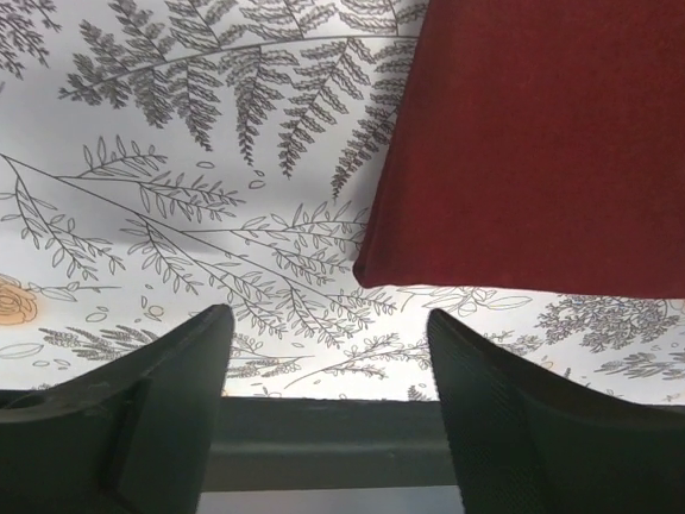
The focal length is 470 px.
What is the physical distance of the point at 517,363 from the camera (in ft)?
0.321

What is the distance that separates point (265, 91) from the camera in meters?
0.128

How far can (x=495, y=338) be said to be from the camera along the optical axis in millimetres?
227

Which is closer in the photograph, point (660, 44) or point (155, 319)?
point (660, 44)

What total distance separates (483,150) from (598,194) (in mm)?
46

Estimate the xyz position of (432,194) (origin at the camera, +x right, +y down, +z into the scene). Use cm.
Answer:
(2.9, -2.0, 15.1)

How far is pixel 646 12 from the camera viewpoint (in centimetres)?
11.9

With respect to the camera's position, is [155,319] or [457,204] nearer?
[457,204]

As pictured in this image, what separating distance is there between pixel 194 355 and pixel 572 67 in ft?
0.406

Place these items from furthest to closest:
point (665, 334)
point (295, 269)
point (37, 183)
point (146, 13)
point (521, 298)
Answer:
point (665, 334)
point (521, 298)
point (295, 269)
point (37, 183)
point (146, 13)

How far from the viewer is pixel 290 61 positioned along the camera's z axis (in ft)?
0.404

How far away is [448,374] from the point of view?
12.1 centimetres

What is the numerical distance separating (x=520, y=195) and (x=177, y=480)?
5.06 inches

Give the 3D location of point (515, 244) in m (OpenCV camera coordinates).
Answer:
(0.061, -0.004, 0.167)

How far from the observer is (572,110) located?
13.5cm

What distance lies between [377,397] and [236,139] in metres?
0.168

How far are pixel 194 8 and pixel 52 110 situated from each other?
4.8 cm

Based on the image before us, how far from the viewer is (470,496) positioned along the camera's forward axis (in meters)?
0.103

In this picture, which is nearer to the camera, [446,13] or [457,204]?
[446,13]

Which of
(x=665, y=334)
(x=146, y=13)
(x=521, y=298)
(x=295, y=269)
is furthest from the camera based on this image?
(x=665, y=334)

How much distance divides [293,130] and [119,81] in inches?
1.89

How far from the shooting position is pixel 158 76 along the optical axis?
0.397ft

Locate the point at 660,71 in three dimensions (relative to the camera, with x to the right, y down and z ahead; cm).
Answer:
(8.7, -5.1, 12.9)
